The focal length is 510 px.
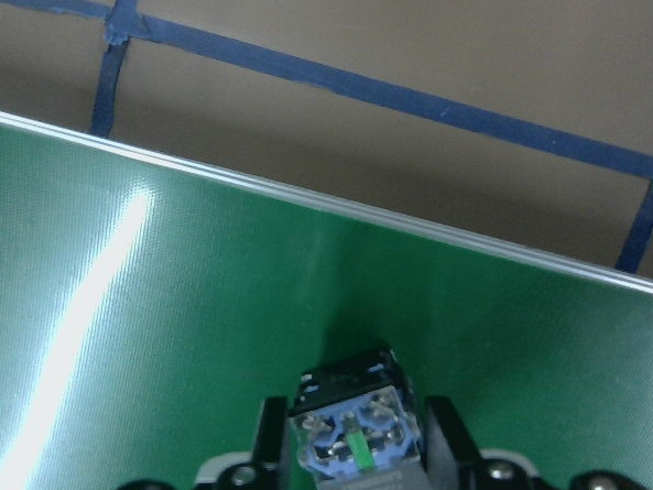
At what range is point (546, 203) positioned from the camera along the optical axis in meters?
0.23

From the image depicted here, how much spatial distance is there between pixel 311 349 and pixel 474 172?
0.11m

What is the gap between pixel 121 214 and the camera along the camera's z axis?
16.3 cm

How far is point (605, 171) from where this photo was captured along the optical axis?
224 millimetres

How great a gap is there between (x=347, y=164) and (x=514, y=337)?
0.336 feet

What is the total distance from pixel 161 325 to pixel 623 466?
0.17 meters

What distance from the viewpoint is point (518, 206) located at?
22.8cm

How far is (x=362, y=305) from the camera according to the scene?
168mm

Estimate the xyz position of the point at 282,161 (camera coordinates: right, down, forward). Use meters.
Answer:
(-0.020, -0.037, 0.227)

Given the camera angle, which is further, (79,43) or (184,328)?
(79,43)

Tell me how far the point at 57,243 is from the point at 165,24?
10.8 centimetres

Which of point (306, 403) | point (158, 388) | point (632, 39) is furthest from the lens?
point (632, 39)

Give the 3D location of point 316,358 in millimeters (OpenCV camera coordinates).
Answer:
(-3, 38, 172)

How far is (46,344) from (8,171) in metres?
0.06

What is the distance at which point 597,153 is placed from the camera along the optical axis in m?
0.22

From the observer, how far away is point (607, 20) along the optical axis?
211 mm

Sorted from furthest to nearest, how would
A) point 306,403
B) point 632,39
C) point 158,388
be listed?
1. point 632,39
2. point 158,388
3. point 306,403

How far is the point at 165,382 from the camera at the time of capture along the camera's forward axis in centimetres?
17.5

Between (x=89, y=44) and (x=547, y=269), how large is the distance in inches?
8.06

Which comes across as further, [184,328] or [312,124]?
[312,124]

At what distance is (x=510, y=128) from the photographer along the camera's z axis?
0.22m

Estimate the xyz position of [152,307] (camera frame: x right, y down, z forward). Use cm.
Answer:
(-5.8, 2.1, 17.0)
